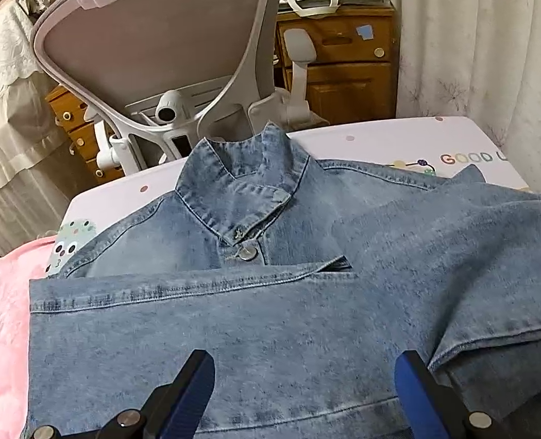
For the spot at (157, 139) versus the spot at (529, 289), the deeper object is the spot at (157, 139).
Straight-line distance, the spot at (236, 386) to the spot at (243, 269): 10.7 centimetres.
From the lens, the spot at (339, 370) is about 21.0 centimetres away.
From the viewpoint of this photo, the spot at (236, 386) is 21.9 centimetres away.
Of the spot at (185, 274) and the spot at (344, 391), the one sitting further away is the spot at (185, 274).
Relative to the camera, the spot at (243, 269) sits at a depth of 28.9 centimetres.
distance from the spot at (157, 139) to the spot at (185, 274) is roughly 43.6 centimetres
